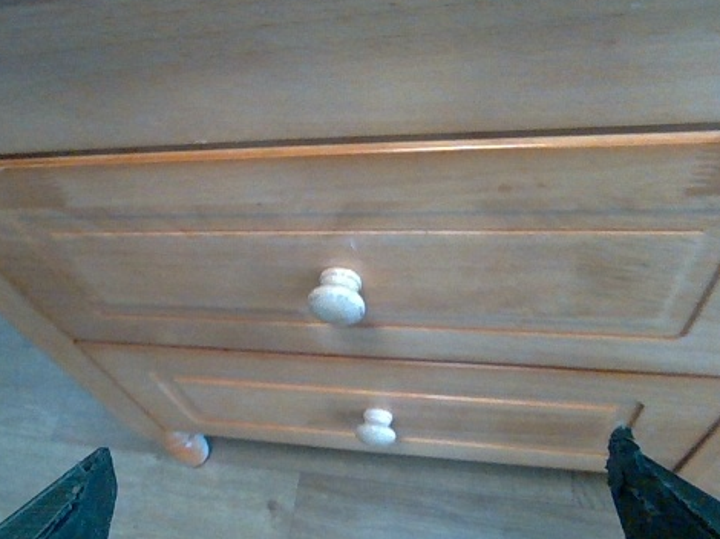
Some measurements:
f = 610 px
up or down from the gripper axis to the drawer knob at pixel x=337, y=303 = down
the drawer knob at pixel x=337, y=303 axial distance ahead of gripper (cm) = 15.9
